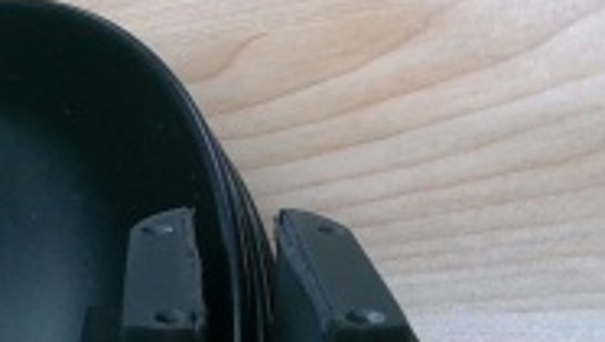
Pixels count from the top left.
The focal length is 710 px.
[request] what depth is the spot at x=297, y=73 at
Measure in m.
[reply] ~0.195 m
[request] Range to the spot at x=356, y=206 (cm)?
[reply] ~16.6 cm
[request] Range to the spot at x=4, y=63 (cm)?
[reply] ~18.1 cm
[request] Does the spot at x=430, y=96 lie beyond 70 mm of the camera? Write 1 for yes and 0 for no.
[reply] 1
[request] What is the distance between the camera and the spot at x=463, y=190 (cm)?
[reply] ~16.0 cm
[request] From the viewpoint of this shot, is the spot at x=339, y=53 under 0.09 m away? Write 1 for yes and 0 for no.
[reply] 0
